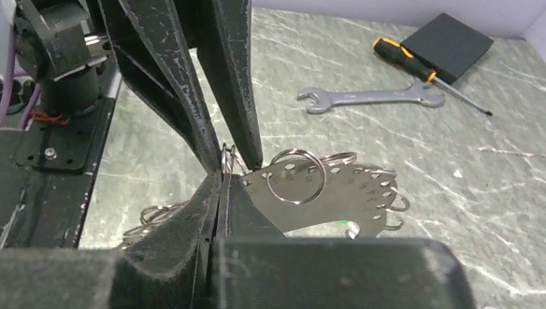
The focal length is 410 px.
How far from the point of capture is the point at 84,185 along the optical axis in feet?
1.343

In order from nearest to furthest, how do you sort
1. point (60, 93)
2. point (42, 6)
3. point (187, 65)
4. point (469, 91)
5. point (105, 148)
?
point (187, 65) → point (42, 6) → point (60, 93) → point (105, 148) → point (469, 91)

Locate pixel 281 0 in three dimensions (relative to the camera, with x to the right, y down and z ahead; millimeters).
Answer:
(15, -269, 697)

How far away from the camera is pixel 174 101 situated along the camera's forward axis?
0.175 meters

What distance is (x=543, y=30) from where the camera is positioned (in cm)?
75.9

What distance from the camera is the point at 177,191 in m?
0.430

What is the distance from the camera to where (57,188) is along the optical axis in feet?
1.312

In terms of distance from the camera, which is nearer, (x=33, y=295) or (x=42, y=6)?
(x=33, y=295)

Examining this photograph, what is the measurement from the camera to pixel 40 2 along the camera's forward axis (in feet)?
1.135

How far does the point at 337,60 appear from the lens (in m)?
0.628

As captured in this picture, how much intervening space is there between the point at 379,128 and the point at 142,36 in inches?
17.74

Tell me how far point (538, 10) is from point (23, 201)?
0.884 metres

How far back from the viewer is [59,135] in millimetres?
430

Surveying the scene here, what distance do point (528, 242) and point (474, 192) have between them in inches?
2.96

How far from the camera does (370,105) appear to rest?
57.8 cm

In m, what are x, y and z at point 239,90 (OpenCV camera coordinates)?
(-0.014, -0.026, 0.164)

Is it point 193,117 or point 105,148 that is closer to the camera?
point 193,117

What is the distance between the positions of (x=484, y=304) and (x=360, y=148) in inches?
8.25

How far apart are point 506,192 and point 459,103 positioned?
157mm

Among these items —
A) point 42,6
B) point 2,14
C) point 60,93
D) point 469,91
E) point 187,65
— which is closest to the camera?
point 187,65

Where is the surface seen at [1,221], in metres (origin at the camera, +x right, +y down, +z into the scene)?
(-0.256, 0.064, 0.364)

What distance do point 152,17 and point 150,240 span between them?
0.090m

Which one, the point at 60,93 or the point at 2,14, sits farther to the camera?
the point at 2,14
